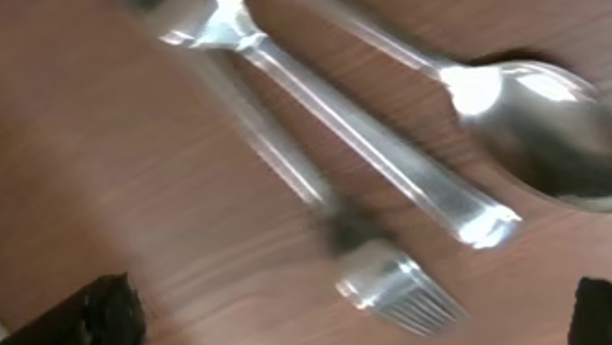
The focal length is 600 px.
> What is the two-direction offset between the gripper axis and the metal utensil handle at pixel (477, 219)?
Right by 0.048 metres / down by 0.068 metres
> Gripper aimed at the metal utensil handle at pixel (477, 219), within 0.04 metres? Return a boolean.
False
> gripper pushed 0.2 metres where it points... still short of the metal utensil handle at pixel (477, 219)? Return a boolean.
False
